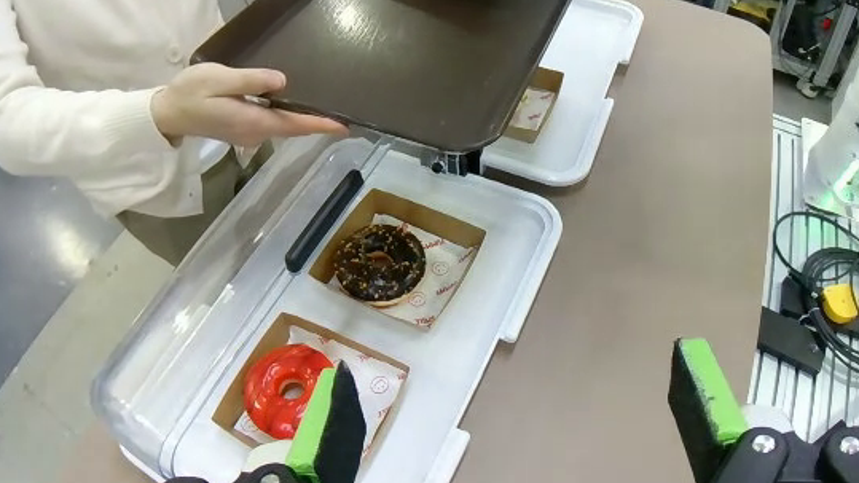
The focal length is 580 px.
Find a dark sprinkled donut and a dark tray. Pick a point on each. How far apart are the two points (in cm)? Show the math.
Dark sprinkled donut: at (380, 263), depth ≈ 57.8 cm
Dark tray: at (423, 59), depth ≈ 50.0 cm
Difference in the image plane ≈ 19.5 cm
Depth difference = 57.8 - 50.0 = 7.8 cm
Distance = sqrt(difference in the image plane^2 + depth difference^2) = sqrt(19.5^2 + 7.8^2) = 21.0 cm
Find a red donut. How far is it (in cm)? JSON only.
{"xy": [292, 364], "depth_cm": 49.6}
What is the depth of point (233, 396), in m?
0.479
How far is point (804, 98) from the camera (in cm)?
224.5
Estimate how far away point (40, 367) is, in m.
1.356
